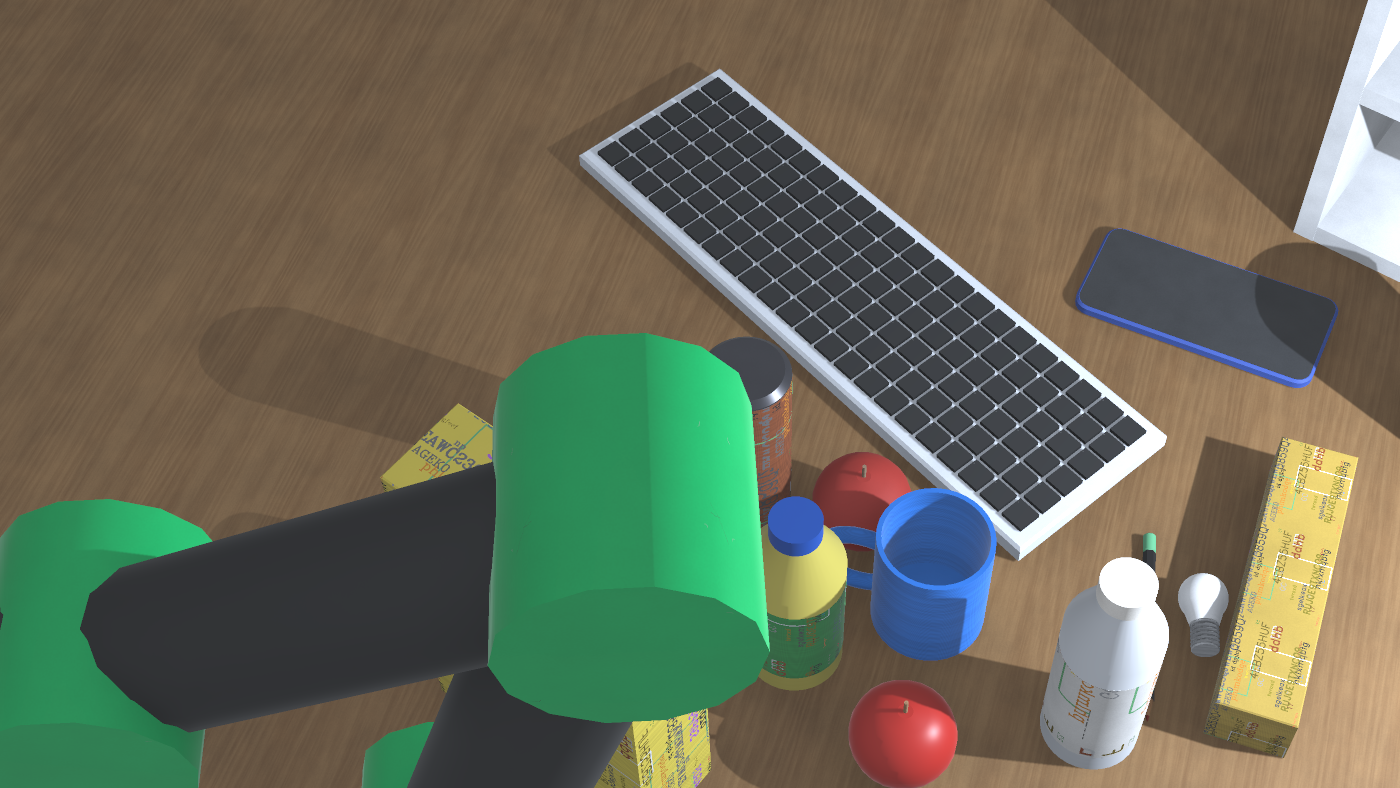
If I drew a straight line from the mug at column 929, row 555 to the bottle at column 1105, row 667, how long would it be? Around 18.4 cm
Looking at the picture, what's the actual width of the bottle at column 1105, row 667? Around 5.4 cm
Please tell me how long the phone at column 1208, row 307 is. Around 15.9 cm
